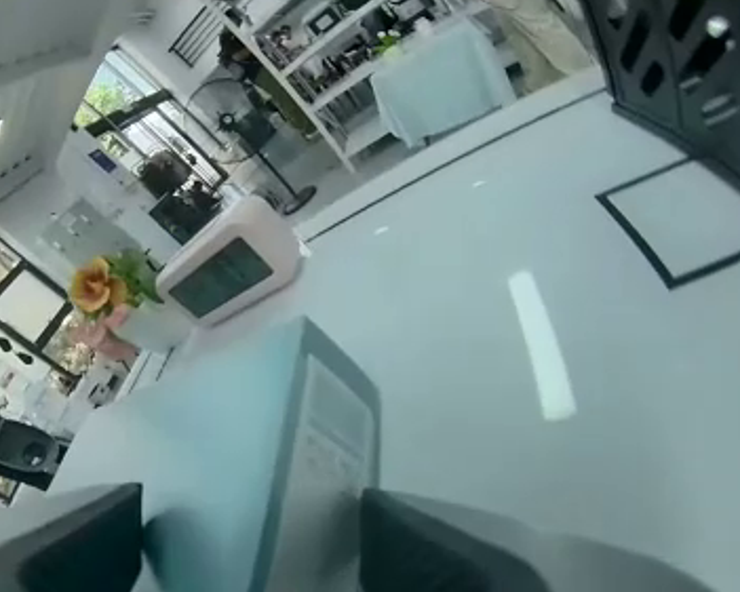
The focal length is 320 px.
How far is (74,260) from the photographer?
2.657m

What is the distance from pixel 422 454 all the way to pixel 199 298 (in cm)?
22.8

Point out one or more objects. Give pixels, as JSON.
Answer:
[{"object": "pale label", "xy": [336, 422]}]

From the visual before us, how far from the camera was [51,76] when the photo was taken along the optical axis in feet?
6.181

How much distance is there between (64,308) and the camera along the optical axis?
2819 mm

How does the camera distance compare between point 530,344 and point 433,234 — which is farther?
point 433,234

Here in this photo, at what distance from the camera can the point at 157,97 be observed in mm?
5147

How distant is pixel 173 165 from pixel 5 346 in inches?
156.55

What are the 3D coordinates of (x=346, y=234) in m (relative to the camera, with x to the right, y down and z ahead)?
(-0.017, -0.050, 0.264)

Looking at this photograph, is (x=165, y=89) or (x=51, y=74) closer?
(x=51, y=74)

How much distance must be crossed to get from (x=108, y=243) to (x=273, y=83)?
2.789m

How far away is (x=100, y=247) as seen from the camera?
2993 millimetres

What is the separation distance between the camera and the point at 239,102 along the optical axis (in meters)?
2.737

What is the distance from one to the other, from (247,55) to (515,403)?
13.161ft

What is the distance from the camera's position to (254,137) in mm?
2913

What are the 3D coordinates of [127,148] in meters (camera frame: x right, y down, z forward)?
(-3.875, -2.755, 4.206)

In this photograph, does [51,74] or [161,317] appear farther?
[51,74]

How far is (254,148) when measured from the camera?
9.372ft
